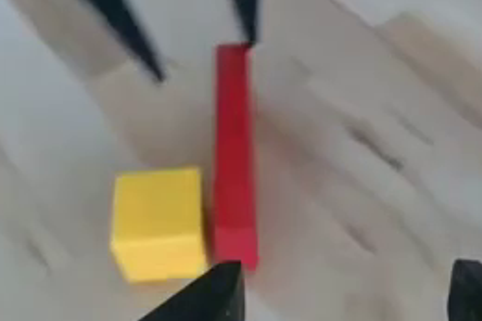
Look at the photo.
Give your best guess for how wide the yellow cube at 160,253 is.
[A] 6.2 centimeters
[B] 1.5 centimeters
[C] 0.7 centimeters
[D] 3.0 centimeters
[D] 3.0 centimeters
